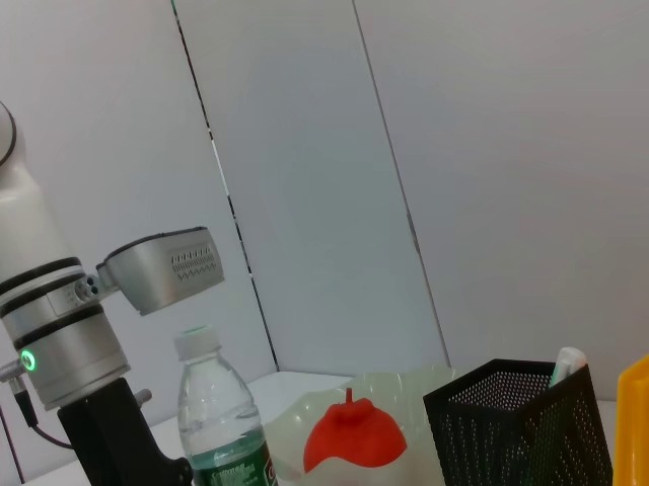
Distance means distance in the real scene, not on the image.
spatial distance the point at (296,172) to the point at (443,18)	32.2 centimeters.
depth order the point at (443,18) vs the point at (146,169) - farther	The point at (146,169).
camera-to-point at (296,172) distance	86.3 centimeters.
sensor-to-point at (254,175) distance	95.2 centimeters.
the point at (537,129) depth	56.2 centimeters.
